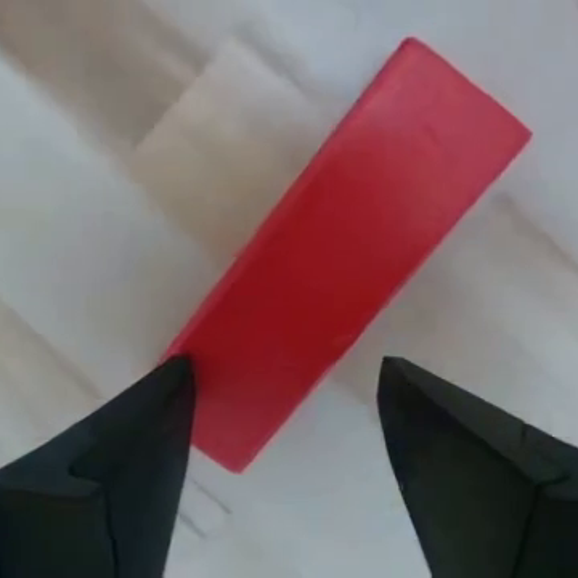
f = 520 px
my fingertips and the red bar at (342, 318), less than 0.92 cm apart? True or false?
False
